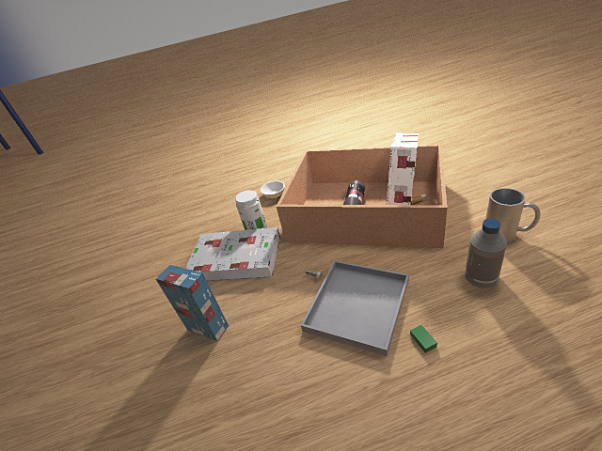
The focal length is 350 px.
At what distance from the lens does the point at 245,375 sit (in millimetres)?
666

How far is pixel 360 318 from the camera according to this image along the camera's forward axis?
0.72 m

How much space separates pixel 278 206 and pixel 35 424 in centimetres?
65.6

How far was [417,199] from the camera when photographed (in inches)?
38.12

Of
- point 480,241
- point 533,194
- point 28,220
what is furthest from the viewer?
point 28,220

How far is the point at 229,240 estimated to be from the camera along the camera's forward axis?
0.95 meters

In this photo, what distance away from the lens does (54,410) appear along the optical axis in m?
0.68

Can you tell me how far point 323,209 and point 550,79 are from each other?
1.33 meters

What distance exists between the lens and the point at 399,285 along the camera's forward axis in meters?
0.77

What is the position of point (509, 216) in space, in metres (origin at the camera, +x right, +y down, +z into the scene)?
(0.448, -0.019, 0.754)

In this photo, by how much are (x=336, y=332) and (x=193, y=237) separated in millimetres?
556

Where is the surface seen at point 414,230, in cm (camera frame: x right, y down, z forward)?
(26.6, 1.2, 82.2)

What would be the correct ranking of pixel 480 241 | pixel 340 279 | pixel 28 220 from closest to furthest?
pixel 480 241 < pixel 340 279 < pixel 28 220

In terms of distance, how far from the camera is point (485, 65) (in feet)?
5.80

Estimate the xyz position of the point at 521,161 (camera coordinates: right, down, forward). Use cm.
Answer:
(66.5, -19.4, 105.7)

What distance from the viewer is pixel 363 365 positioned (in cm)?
64.0

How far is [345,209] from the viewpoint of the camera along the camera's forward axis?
2.738 feet

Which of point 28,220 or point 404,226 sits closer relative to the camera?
point 404,226

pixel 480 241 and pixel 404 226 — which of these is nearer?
pixel 480 241

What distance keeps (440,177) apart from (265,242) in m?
0.47

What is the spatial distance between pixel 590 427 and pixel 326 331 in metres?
0.42

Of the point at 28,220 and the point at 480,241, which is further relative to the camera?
the point at 28,220

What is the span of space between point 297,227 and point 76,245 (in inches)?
29.53
